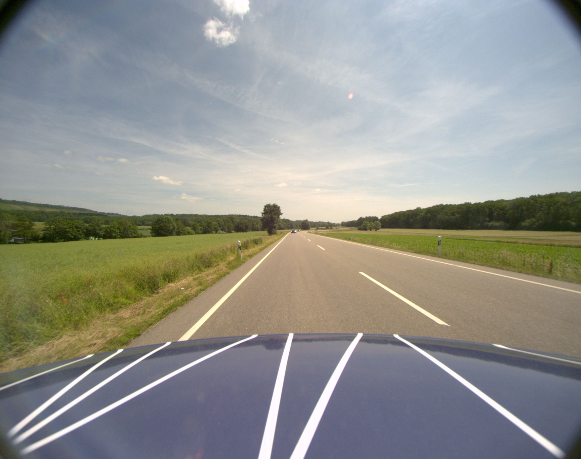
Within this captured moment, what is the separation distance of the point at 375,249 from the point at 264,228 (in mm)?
51133

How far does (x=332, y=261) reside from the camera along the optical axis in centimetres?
1017

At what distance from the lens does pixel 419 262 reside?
926cm

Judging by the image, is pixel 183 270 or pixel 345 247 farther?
pixel 345 247

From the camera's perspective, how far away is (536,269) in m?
7.48

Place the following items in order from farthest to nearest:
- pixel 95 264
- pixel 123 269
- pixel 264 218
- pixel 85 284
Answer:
pixel 264 218, pixel 95 264, pixel 123 269, pixel 85 284

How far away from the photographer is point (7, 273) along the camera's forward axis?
818cm

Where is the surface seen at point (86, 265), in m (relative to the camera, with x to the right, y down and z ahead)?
(-9.17, 1.53, 9.13)

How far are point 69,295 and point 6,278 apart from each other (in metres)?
3.78

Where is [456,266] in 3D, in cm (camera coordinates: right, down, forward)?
(657, 140, 815)

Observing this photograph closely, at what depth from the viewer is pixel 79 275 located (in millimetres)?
6733

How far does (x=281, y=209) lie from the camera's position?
64.1 meters

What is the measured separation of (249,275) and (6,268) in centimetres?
1080

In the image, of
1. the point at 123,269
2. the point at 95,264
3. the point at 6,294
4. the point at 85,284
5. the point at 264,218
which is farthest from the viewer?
the point at 264,218

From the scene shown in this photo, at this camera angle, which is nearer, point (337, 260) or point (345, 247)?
point (337, 260)

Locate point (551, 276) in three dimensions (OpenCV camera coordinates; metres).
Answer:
(8.90, 1.51, 6.98)

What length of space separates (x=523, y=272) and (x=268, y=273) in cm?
981

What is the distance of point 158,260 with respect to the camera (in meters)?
10.5

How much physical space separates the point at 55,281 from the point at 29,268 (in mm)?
5015

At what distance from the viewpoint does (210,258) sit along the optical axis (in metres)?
11.2

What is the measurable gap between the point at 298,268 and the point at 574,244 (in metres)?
69.1

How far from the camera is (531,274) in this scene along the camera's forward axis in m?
7.46

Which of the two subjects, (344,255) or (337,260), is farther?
(344,255)
